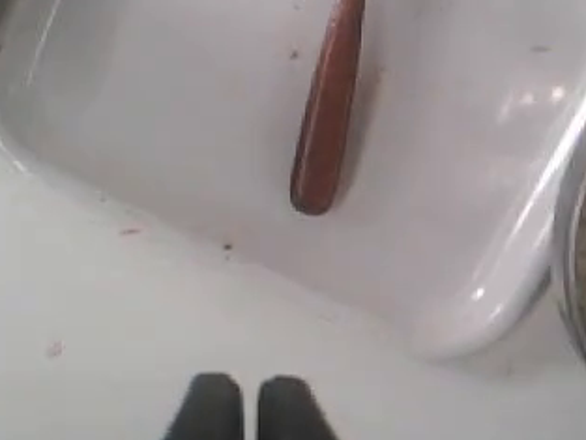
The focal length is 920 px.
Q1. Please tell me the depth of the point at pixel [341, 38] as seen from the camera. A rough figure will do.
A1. 0.30 m.

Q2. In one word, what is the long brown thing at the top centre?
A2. Handle

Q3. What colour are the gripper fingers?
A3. The gripper fingers are dark grey or black.

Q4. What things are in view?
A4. White tray, reddish-brown handle, round rimmed object, dark gripper fingers

